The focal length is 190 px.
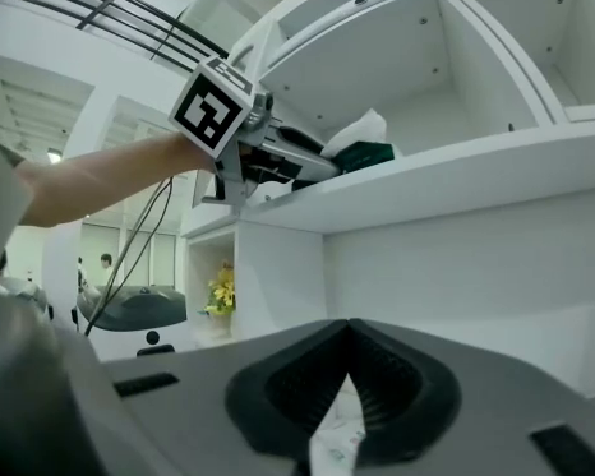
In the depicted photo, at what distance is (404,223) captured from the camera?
0.351 metres

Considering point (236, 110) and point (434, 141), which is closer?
point (236, 110)

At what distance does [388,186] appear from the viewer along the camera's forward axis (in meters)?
0.178

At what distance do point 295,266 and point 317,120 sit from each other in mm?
398

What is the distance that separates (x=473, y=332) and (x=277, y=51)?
70.2cm

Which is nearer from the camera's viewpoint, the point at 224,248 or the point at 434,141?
the point at 434,141

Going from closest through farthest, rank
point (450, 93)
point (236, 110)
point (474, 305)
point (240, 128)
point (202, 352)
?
1. point (202, 352)
2. point (236, 110)
3. point (240, 128)
4. point (474, 305)
5. point (450, 93)

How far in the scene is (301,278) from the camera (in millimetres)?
409

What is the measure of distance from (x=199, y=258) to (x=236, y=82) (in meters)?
0.453

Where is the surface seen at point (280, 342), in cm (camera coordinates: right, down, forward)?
(-0.9, 4.7, 8.3)

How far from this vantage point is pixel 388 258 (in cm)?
37.0

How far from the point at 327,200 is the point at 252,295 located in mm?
201

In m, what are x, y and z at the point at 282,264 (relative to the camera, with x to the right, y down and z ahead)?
(-0.029, 0.051, 0.374)

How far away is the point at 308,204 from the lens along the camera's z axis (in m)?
0.244

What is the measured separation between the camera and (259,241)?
34.2 centimetres

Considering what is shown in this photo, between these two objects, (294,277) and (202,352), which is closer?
(202,352)

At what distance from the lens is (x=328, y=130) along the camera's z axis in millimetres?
514

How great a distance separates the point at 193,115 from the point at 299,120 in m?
0.374

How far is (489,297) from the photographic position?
8.96 inches

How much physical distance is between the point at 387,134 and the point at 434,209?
0.244m

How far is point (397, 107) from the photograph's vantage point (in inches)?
14.56

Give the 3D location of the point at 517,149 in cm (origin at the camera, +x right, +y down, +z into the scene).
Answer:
(16.8, -6.9, 7.8)

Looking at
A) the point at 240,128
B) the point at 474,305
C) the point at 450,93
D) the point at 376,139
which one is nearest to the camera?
the point at 240,128
